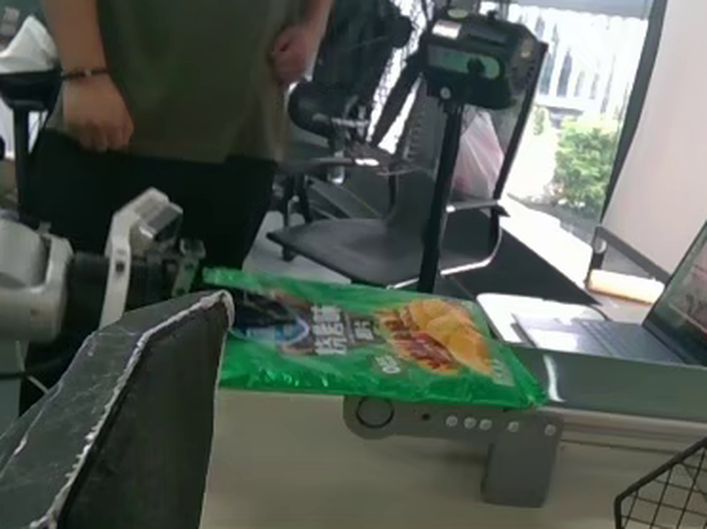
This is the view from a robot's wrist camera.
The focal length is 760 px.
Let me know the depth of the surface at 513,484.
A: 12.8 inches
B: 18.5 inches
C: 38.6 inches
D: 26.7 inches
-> B
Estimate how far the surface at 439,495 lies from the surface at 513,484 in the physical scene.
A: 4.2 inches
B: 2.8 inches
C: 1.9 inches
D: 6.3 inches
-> C
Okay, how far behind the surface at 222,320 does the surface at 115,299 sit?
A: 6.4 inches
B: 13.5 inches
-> B
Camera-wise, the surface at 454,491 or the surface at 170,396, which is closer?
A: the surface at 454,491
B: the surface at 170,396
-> B
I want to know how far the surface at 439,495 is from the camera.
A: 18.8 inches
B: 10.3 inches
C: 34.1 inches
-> A
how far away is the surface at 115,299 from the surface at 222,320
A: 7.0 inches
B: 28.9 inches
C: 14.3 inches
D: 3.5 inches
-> C
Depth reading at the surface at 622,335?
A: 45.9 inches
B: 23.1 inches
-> A
